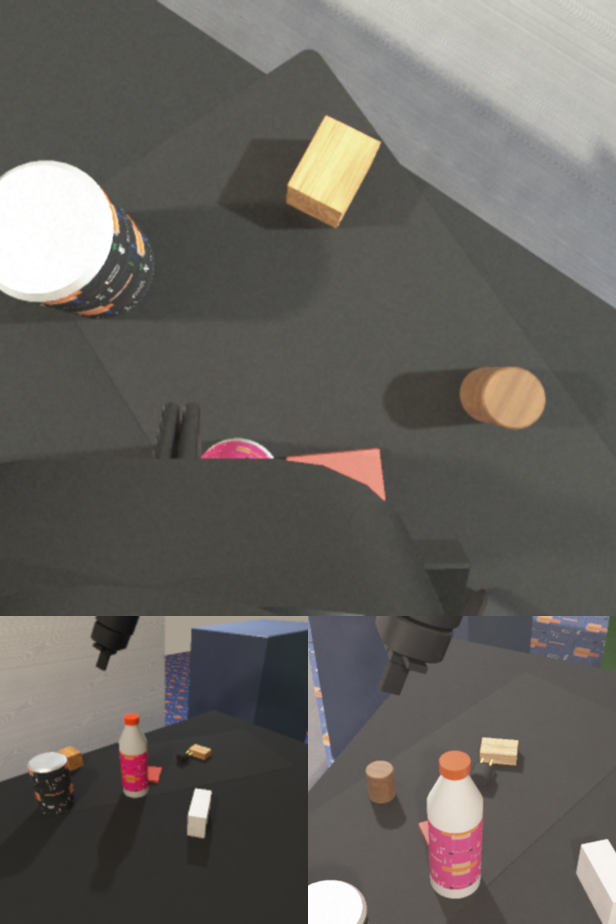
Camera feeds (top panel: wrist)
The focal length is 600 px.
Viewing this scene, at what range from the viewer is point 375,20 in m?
0.834

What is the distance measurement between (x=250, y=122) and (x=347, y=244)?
10.9 cm

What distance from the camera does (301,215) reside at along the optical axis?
40.9cm

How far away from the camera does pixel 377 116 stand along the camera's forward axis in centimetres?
107.4

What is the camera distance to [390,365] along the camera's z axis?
0.401 m

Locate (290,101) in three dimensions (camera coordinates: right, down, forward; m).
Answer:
(-0.013, -0.144, 0.417)

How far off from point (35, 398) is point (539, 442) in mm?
333

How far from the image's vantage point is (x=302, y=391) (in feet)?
1.299

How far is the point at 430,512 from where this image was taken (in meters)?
0.392

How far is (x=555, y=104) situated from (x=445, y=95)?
0.171 metres

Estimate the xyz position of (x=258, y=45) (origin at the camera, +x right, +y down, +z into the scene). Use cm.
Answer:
(-9.5, -49.0, 111.0)

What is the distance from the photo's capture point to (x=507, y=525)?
1.292 ft

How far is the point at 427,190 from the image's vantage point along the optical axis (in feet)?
1.362

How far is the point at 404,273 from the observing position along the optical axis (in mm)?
408

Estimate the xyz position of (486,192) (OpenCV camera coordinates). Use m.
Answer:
(0.307, -0.202, 1.080)
